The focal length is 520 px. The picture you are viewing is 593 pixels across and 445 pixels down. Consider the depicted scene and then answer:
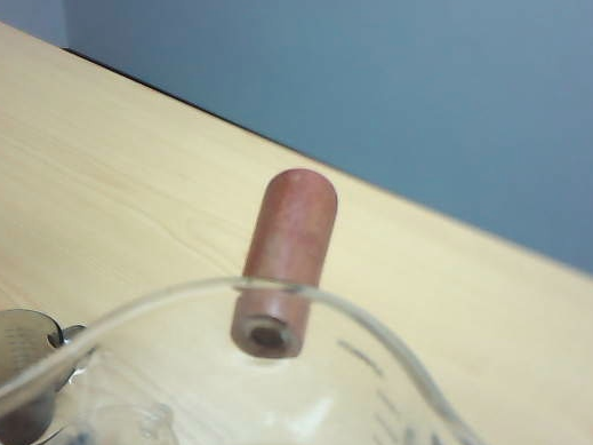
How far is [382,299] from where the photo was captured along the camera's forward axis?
45.2cm

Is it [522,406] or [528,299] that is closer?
[522,406]

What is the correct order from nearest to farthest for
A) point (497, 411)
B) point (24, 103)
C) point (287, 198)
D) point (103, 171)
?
point (287, 198)
point (497, 411)
point (103, 171)
point (24, 103)

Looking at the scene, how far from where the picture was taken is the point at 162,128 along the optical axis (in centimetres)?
63.5

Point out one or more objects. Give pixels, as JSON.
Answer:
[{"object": "cup", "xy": [275, 422]}]

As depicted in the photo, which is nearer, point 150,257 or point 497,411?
point 497,411

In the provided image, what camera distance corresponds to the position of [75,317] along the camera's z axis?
1.267 feet

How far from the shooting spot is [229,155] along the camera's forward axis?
610 millimetres

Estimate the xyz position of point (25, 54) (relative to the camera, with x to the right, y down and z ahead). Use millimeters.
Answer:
(-376, -233, 737)

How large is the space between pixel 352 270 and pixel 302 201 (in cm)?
36.9

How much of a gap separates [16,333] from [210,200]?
0.250 metres

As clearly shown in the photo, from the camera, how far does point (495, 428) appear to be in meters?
0.362

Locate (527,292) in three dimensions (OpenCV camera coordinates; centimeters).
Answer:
(21.9, 6.6, 49.0)

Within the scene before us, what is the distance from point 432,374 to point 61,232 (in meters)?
0.333

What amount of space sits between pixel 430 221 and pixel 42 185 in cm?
39.5

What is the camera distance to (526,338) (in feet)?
1.445

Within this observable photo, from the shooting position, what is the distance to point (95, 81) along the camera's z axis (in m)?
0.706

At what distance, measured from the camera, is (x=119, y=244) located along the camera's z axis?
45.8 cm
